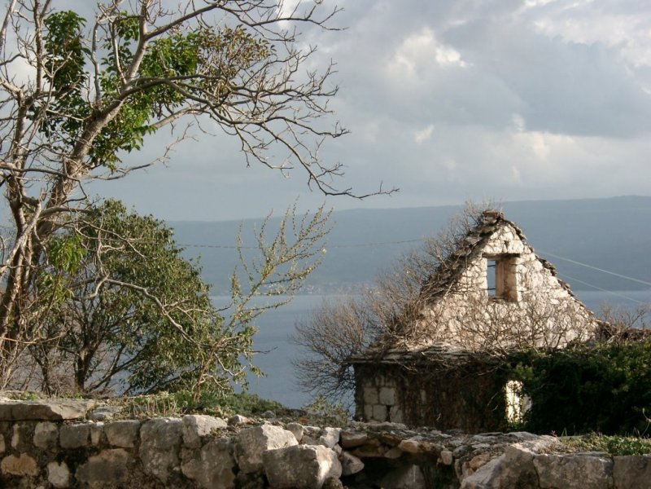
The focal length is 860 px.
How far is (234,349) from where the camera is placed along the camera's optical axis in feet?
38.7

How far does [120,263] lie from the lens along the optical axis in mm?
19234

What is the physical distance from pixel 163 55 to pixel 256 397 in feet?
27.5

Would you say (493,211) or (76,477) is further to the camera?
(493,211)

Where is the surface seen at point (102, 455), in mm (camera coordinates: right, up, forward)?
(-1755, -1653, 6754)

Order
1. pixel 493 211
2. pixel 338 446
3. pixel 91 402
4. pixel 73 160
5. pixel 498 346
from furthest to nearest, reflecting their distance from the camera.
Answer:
pixel 493 211 → pixel 498 346 → pixel 73 160 → pixel 91 402 → pixel 338 446

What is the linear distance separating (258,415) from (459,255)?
12.2 meters

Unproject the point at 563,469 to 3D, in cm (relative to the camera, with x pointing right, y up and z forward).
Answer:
(134, -126, 482)

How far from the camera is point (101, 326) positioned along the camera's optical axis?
65.6 ft

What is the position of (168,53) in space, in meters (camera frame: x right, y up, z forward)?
(-2.70, 3.27, 14.72)

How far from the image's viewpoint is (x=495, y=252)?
19.5 meters

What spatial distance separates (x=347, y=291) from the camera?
29500 millimetres

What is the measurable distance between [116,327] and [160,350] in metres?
1.49

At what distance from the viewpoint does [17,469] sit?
7.23 meters

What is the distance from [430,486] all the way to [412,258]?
1718cm

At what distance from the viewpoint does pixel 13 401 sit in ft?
24.6

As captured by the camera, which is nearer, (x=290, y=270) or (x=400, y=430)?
(x=400, y=430)

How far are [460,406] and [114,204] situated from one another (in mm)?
9690

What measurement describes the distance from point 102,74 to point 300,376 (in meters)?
13.9

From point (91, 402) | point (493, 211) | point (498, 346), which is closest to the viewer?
point (91, 402)

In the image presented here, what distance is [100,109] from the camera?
12922mm

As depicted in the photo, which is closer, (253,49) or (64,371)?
(253,49)

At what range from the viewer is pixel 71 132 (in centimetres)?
1398
